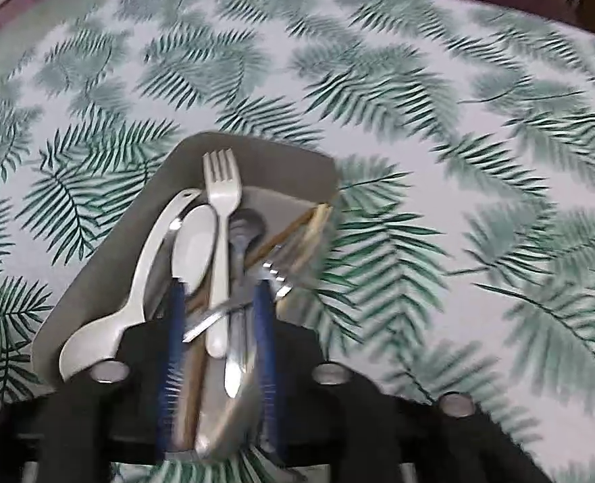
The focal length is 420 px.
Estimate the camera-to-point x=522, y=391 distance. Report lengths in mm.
About 223 mm
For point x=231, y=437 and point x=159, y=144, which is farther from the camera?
Point x=159, y=144
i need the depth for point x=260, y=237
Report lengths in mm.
About 299 mm
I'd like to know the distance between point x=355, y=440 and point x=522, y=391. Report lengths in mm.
About 219 mm
